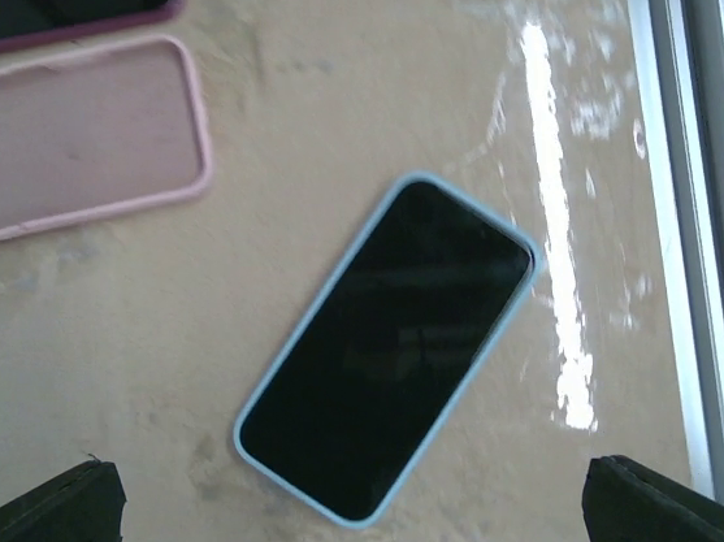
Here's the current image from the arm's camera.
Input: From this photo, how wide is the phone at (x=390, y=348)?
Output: The phone at (x=390, y=348) measures 7.6 centimetres across.
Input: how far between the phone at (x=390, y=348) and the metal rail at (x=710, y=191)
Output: The estimated distance from the metal rail at (x=710, y=191) to the phone at (x=390, y=348) is 16.9 centimetres.
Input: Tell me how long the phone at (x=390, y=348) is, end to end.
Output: Lengthwise, the phone at (x=390, y=348) comes in at around 15.1 centimetres.
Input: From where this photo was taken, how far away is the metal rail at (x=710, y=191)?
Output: From where the picture was taken, the metal rail at (x=710, y=191) is about 23.6 centimetres away.
